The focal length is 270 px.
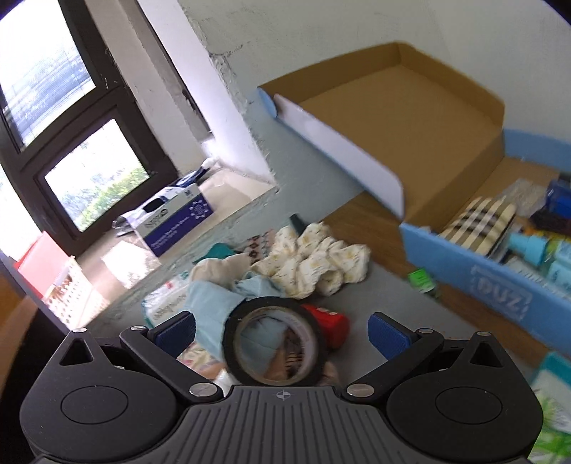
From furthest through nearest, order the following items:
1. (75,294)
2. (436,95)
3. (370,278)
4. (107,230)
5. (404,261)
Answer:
(107,230) > (75,294) > (436,95) > (404,261) > (370,278)

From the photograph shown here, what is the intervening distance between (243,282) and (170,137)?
3.351 feet

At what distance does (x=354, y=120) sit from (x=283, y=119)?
0.320 feet

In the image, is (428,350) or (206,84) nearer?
(428,350)

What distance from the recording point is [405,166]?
28.4 centimetres

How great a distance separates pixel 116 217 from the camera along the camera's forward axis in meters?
1.05

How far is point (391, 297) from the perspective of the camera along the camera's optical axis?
0.22 meters

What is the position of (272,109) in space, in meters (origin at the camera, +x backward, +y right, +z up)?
(-0.326, -0.014, 0.188)

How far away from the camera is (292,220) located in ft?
1.16

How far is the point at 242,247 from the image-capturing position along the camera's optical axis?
1.232 ft

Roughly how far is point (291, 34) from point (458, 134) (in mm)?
295

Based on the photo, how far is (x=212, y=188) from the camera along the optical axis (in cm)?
57.8

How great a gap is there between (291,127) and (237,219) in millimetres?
156

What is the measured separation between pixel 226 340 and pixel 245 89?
33.2cm

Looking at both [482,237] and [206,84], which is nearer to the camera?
[482,237]

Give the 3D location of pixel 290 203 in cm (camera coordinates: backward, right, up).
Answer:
(-41.8, 1.2, 7.1)

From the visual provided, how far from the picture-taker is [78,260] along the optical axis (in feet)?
3.05

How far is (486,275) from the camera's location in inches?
6.74

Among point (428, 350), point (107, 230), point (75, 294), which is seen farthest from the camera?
point (107, 230)

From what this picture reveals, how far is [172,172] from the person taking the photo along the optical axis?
3.612 ft

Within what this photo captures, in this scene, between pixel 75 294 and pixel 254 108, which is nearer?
pixel 254 108

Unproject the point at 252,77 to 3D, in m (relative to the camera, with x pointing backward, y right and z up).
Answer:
(-0.326, -0.044, 0.245)

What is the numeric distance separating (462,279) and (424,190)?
0.370ft
